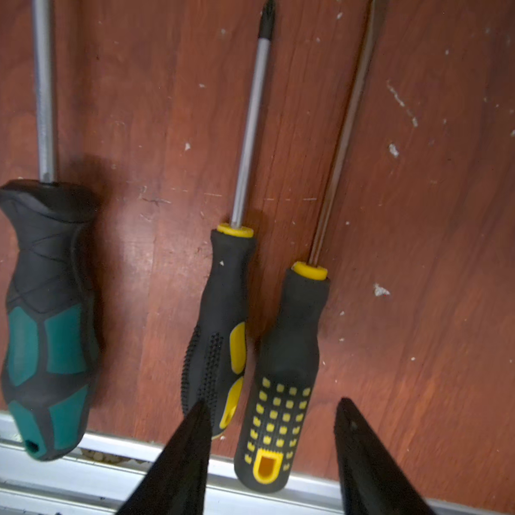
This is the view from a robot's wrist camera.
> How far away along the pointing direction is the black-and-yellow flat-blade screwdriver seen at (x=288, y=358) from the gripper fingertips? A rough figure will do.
2 cm.
